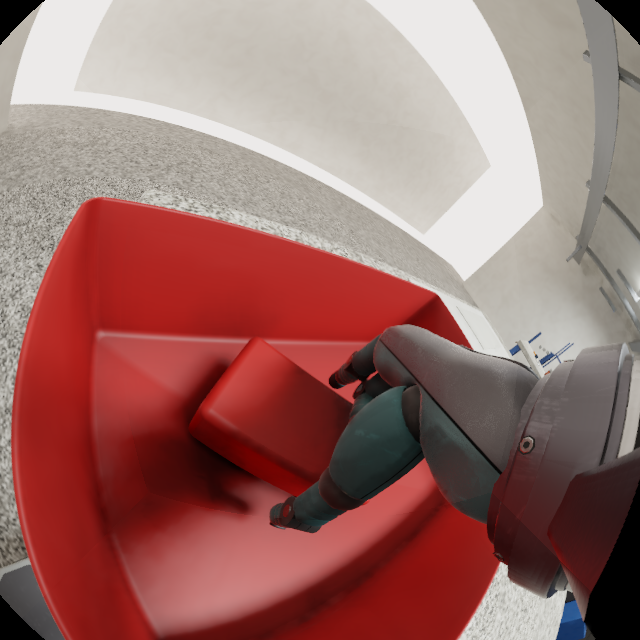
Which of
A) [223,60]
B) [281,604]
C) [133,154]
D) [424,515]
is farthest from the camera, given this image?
[223,60]

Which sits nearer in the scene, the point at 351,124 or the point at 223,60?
the point at 223,60

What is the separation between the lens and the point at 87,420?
3.77 inches

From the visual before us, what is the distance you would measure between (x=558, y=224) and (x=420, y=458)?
9531mm

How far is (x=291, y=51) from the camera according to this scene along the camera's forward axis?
3008 millimetres

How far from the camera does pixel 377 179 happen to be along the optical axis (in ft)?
21.65

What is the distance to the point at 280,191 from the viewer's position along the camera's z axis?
116.87 inches

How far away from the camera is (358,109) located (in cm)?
458.1

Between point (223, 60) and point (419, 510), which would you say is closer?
point (419, 510)

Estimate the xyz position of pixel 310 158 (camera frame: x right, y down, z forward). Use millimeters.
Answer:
(-236, -4019, 5453)

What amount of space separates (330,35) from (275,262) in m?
6.36

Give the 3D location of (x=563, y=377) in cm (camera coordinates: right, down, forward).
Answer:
(5.4, 1.3, 3.7)

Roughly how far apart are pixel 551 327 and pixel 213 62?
1067.1 cm

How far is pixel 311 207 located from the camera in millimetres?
3218

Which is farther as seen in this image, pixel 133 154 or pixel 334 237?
pixel 334 237

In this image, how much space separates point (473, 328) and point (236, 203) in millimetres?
2196

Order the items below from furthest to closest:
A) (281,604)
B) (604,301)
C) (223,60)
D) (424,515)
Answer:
(604,301)
(223,60)
(424,515)
(281,604)

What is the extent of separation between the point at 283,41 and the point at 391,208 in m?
6.13

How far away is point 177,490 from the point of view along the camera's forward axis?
0.11m

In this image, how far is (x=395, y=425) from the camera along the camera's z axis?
73mm

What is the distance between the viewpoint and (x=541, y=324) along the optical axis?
566.1 cm

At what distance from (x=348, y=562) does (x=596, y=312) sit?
29.487 feet

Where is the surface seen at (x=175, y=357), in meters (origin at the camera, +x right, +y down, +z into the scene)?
(-0.108, 0.028, 0.168)
